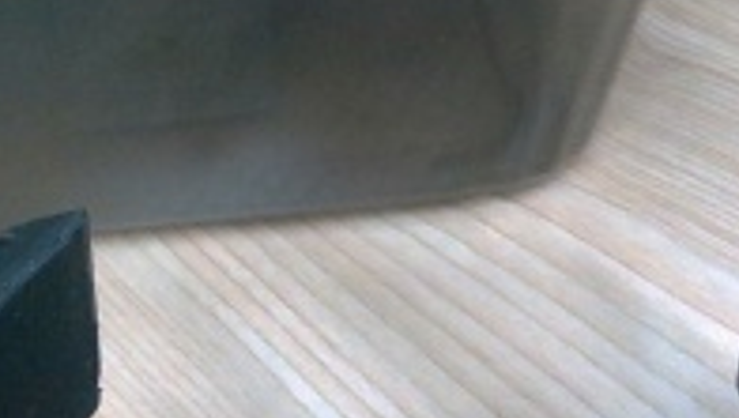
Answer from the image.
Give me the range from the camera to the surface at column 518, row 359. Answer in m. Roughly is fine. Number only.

0.15

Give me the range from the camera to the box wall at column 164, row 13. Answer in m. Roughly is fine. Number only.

0.13

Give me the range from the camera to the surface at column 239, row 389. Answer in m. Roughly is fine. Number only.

0.15

